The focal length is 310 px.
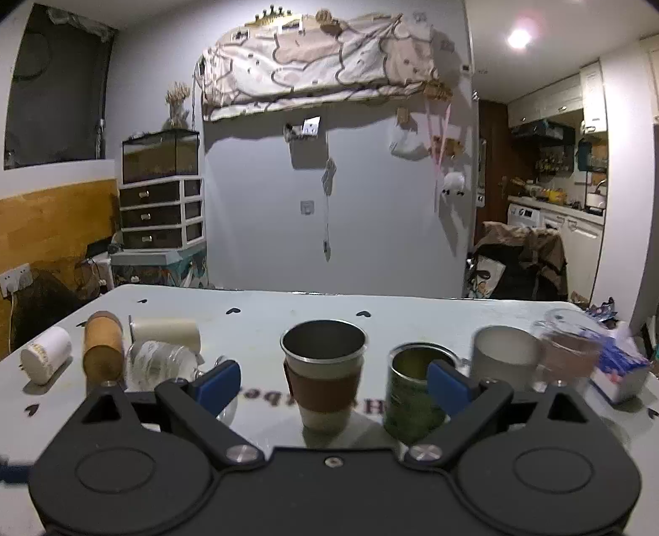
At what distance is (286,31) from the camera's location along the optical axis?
3.354 ft

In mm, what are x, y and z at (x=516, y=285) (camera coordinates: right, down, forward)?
(775, 62, 1137)

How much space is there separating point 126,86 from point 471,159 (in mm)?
1688

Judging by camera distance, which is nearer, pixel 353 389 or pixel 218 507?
pixel 218 507

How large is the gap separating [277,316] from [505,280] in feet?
3.243

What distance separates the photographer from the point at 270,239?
4.281 feet

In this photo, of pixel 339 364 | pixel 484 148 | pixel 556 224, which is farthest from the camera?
pixel 484 148

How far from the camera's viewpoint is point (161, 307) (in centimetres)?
61.0

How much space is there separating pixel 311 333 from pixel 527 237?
1.143 metres

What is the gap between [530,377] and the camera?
227 millimetres

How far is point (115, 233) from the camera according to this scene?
1.334 meters

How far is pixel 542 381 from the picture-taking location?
24.6 centimetres

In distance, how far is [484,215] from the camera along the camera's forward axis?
307.8 cm

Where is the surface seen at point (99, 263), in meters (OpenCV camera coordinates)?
(-0.976, -0.035, 1.065)

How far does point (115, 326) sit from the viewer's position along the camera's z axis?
394 mm

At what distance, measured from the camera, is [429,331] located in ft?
1.674

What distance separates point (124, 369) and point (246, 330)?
0.740 feet

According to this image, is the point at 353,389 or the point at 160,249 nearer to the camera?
the point at 353,389

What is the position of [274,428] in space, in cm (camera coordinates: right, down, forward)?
(-6.1, 17.1, 30.3)

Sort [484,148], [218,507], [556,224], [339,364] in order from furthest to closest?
[484,148], [556,224], [339,364], [218,507]

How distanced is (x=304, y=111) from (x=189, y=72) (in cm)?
60.9

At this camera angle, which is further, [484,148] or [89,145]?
[484,148]

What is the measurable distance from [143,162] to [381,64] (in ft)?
3.356
